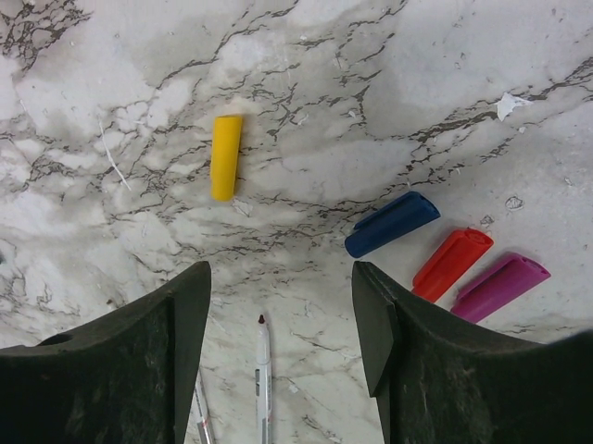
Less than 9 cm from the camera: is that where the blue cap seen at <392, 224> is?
nope
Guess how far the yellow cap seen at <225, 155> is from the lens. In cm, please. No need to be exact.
17 cm
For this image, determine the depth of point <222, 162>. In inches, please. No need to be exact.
7 in
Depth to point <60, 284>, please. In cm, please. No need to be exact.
27 cm
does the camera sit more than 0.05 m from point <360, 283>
yep
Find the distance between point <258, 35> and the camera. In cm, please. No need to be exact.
15 cm
